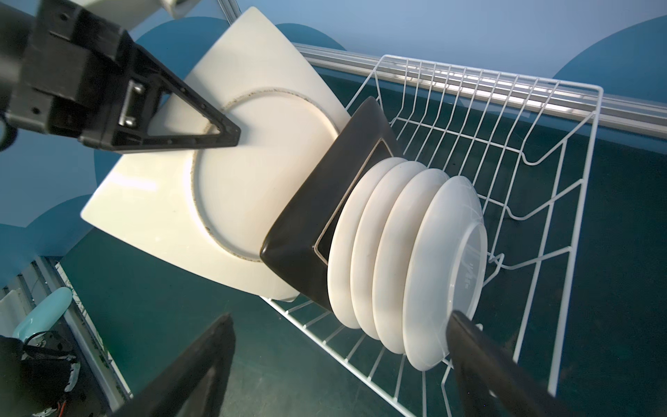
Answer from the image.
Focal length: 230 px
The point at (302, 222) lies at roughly 8.2 inches from the camera.
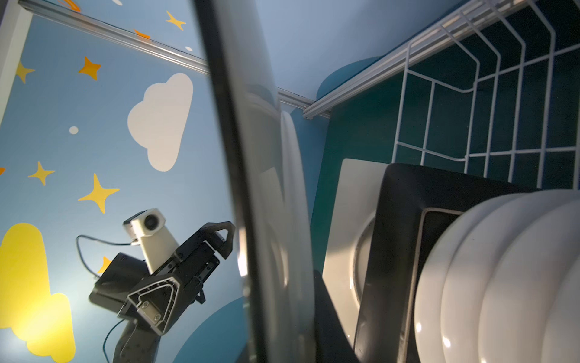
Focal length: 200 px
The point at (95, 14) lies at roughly 22.6 inches from the camera.
